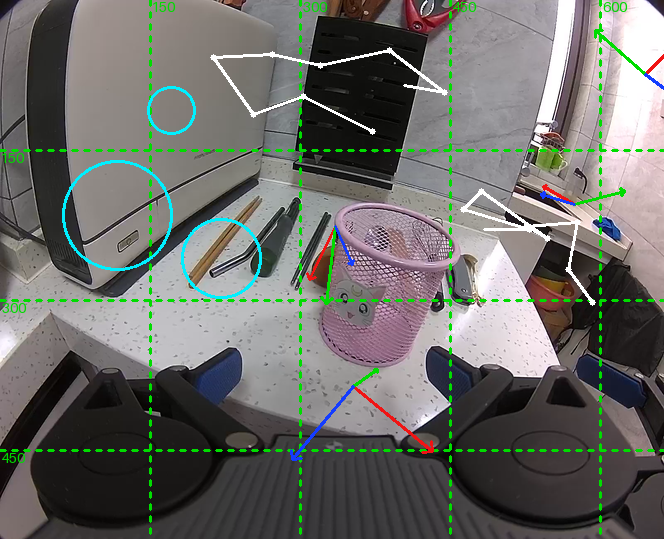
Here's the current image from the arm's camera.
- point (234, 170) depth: 0.408 m.
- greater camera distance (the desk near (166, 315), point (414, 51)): Point (414, 51).
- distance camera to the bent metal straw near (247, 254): 0.312 m.
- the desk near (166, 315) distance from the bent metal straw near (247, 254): 0.112 m.
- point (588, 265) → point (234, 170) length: 1.433 m.
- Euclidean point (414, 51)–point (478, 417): 0.439 m.
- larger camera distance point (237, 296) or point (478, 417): Point (237, 296).
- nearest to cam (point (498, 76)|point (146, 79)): Point (146, 79).
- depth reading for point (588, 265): 1.036 m.
